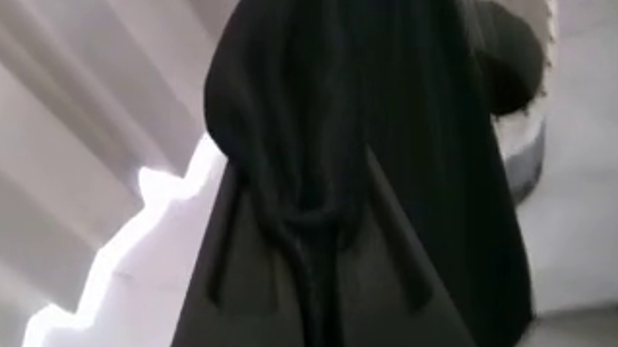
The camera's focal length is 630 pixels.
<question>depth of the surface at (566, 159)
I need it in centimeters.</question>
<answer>125.4 cm, roughly.</answer>
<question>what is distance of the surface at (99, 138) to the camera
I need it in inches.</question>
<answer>Approximately 47.8 in.</answer>
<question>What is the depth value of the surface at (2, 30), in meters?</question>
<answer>Roughly 0.970 m.</answer>
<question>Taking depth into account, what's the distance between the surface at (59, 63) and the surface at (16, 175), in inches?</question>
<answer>approx 8.8 in</answer>
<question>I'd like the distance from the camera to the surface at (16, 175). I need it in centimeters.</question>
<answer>The camera is 110.6 cm from the surface at (16, 175).</answer>
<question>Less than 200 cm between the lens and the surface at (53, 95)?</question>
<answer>yep</answer>
